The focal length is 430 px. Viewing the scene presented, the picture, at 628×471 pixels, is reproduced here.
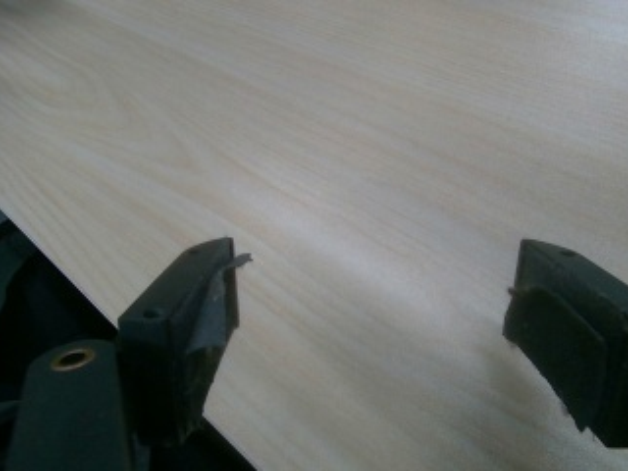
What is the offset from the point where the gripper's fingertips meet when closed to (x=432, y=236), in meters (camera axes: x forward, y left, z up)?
(0.027, -0.025, 0.006)

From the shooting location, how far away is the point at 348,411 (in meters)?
0.121

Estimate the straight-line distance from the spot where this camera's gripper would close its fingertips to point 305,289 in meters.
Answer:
0.036

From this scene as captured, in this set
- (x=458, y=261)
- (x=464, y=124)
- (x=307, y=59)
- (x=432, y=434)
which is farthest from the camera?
(x=307, y=59)

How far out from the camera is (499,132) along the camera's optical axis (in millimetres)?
151

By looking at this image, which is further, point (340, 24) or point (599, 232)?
point (340, 24)

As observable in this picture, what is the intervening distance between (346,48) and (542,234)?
0.119m

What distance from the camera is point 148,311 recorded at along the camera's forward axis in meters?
0.067

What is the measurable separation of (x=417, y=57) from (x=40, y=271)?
0.303m

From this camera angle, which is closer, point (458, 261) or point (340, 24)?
point (458, 261)

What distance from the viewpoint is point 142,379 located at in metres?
0.066

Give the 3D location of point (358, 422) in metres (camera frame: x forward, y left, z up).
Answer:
(0.119, -0.013, -0.053)

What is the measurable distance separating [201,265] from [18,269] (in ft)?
1.051

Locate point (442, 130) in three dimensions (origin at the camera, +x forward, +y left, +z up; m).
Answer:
(0.158, -0.048, 0.039)

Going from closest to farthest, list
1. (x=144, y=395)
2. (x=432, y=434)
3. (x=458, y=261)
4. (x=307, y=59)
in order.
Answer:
1. (x=144, y=395)
2. (x=432, y=434)
3. (x=458, y=261)
4. (x=307, y=59)

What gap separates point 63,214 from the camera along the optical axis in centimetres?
18.5

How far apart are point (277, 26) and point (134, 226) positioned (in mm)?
119

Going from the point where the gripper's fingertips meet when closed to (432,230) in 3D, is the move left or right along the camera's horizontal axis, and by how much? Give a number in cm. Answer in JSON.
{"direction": "right", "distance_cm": 2.5}

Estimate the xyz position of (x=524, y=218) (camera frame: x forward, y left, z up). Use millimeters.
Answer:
(134, -68, 5)

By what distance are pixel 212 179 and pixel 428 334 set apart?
0.103 m

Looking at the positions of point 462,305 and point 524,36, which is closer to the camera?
point 462,305

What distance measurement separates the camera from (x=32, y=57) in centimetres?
25.0

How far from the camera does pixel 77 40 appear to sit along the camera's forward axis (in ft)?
0.812

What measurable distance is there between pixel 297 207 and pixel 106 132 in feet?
0.356

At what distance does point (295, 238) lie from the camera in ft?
0.497

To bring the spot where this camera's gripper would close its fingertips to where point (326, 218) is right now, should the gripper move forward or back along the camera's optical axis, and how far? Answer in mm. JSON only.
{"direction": "forward", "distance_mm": 40}

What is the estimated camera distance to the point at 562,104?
150mm
